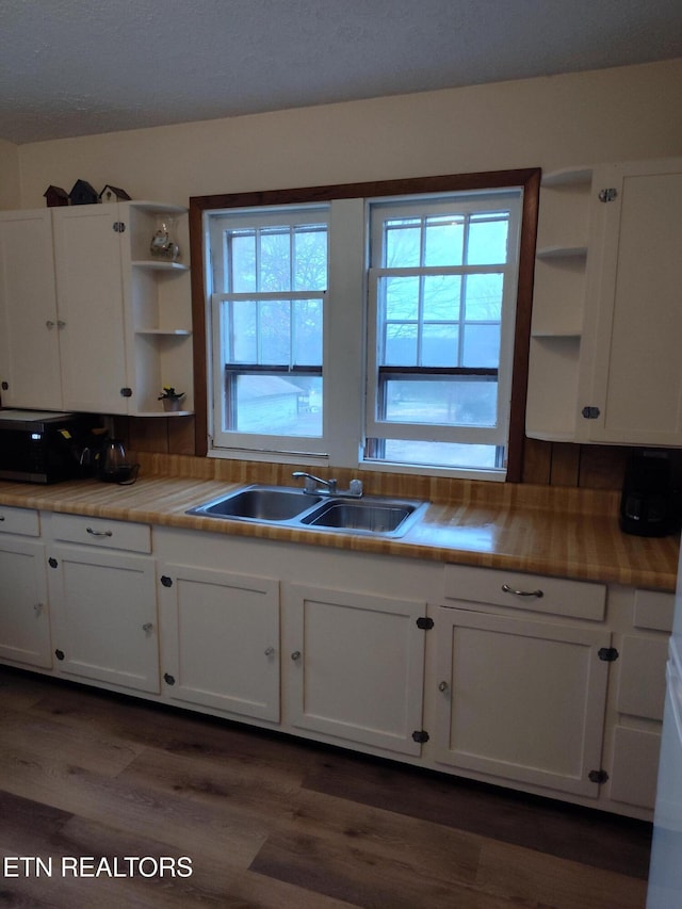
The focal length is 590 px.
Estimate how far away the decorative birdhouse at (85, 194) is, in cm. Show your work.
Edges: (68, 193), (98, 193)
Actual span ~ 13.7 cm
Apparent span = 98 - 68 = 30 px
Depth = focal length * actual span / apparent span = 590 * 13.7 / 30 = 269.4 cm
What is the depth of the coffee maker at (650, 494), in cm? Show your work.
Edges: (650, 450), (650, 538)
Actual span ~ 29.5 cm
Apparent span = 538 - 450 = 88 px
Depth = focal length * actual span / apparent span = 590 * 29.5 / 88 = 197.8 cm
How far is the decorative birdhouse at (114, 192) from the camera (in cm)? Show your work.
Edges: (98, 197), (131, 197)
Actual span ~ 14.9 cm
Apparent span = 131 - 98 = 33 px
Depth = focal length * actual span / apparent span = 590 * 14.9 / 33 = 266.4 cm
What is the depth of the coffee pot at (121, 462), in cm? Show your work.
Edges: (116, 440), (116, 484)
Actual span ~ 20.3 cm
Apparent span = 484 - 440 = 44 px
Depth = focal length * actual span / apparent span = 590 * 20.3 / 44 = 272.2 cm
